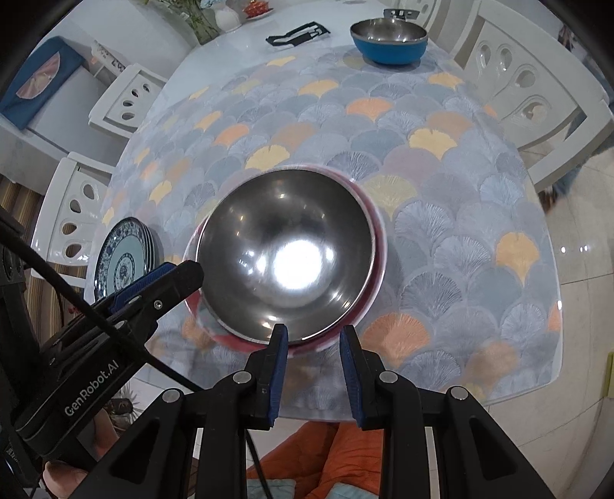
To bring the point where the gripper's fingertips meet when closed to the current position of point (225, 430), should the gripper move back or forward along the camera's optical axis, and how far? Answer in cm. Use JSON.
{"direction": "back", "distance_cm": 7.9}

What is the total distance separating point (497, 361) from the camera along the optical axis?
5.73 inches

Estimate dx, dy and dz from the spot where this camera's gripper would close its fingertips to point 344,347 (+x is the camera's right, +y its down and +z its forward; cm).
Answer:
(1.5, -0.2, -2.7)

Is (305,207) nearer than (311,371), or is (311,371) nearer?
(305,207)

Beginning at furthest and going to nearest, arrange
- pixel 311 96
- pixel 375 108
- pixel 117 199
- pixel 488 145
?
1. pixel 117 199
2. pixel 311 96
3. pixel 375 108
4. pixel 488 145

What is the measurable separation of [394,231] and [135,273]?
32.5cm

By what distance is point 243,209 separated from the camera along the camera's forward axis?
0.158m

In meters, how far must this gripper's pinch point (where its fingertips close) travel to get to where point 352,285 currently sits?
0.038

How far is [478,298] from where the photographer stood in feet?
0.533

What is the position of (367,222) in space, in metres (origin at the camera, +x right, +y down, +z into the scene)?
(0.034, -0.029, 0.133)

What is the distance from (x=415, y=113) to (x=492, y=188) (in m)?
0.125

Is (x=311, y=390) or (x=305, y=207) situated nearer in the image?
(x=305, y=207)

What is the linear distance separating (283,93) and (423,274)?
0.315 metres

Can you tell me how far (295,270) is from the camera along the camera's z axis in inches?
6.30

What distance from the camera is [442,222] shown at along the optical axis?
18.4 cm

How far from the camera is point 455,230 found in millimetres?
179

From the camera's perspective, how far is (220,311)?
0.144 m

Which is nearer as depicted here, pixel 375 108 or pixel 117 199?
pixel 375 108

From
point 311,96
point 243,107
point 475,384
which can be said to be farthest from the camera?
point 243,107

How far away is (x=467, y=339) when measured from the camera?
159 millimetres

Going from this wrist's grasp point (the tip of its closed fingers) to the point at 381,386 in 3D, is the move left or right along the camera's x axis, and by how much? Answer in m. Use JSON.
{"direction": "right", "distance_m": 0.023}

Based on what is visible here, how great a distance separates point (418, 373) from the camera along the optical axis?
168 millimetres

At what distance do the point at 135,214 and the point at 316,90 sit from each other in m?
0.349

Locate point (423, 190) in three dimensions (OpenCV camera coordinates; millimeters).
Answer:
(107, -77, 194)

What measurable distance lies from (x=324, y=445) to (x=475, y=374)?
384 mm

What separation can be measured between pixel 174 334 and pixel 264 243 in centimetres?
17.5

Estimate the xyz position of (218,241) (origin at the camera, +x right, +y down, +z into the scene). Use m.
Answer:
(-0.063, -0.022, 0.156)
